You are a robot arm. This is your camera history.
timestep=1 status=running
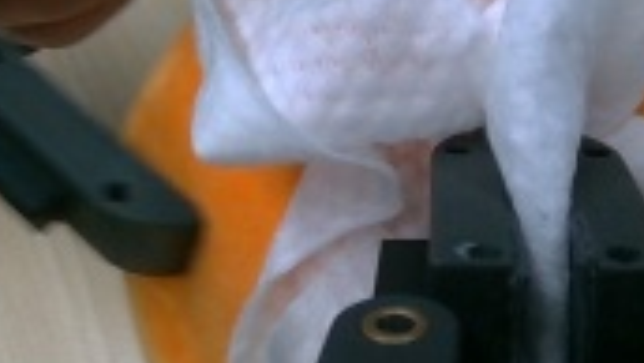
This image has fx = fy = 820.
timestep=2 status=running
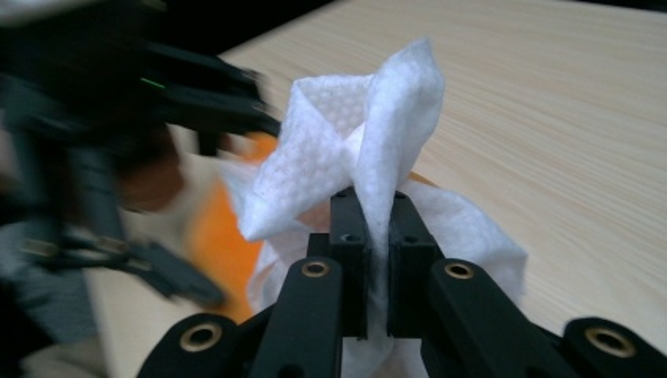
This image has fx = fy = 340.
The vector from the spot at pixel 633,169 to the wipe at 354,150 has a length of 9.7 in.
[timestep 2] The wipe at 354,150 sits 3.8 in from the camera.
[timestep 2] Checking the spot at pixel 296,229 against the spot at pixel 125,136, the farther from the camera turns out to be the spot at pixel 125,136.
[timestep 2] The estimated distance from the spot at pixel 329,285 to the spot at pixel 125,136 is 5.3 in.
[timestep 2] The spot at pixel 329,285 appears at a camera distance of 2.5 in.
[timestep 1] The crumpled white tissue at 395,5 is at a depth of 3.8 in.
